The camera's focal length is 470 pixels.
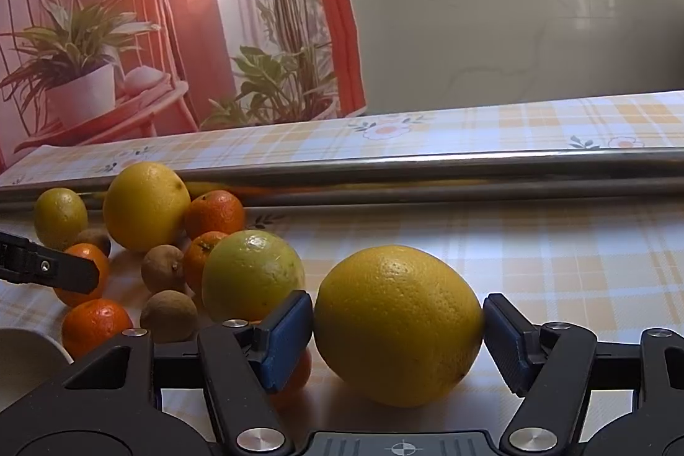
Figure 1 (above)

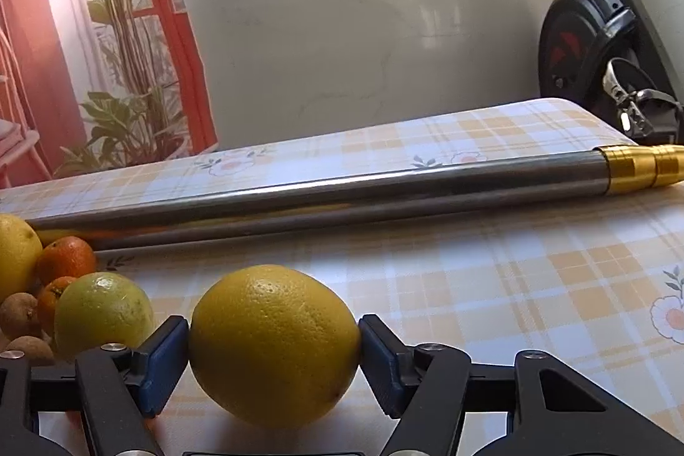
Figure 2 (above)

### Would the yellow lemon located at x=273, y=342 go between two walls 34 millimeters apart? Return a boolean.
false

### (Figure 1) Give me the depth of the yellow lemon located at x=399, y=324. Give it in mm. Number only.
118

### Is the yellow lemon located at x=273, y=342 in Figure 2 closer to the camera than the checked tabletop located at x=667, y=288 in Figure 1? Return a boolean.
true

